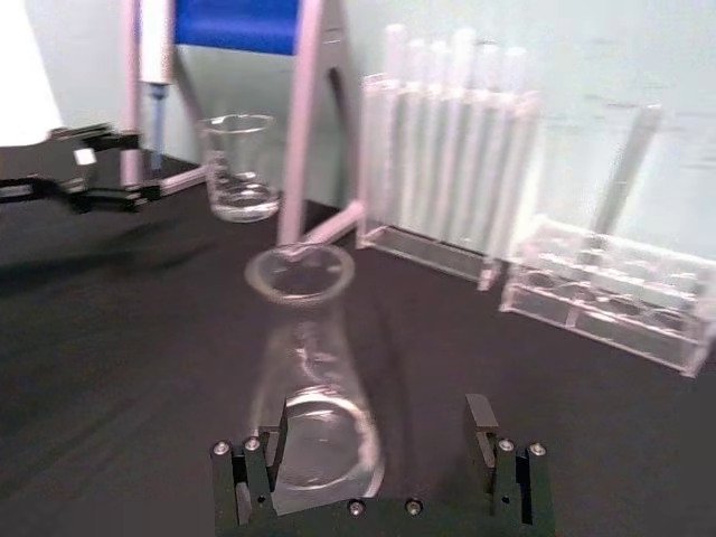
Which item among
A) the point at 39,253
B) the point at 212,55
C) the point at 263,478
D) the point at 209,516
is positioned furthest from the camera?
the point at 212,55

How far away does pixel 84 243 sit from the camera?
19.96 inches

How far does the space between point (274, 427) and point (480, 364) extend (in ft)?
0.821

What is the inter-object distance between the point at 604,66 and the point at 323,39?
0.809 feet

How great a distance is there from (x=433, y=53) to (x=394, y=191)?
17.9 centimetres

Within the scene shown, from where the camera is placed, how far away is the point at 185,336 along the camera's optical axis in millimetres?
380

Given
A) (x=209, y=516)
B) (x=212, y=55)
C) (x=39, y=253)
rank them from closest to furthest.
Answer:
(x=209, y=516) → (x=39, y=253) → (x=212, y=55)

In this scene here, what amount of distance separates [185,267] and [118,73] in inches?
20.57

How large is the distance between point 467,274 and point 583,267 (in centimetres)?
11.3

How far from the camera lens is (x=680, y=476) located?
0.920 feet

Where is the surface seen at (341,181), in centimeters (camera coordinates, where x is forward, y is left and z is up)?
(59.4, 1.8, 11.7)

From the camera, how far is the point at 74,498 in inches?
9.99

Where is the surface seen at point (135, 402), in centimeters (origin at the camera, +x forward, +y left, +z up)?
(31.7, 15.9, -9.7)

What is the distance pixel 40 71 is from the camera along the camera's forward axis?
920 millimetres

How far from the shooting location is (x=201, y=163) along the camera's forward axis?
74.7 centimetres

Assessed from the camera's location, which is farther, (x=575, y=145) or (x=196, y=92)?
(x=196, y=92)

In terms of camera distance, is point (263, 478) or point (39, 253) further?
point (39, 253)

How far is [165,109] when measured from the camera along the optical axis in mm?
739

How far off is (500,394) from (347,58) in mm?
347

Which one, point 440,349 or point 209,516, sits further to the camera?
point 440,349

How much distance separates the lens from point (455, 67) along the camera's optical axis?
1.260ft

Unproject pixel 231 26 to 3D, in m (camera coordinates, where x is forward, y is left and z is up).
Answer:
(0.453, 0.129, 0.252)

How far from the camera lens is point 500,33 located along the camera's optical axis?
0.404 meters
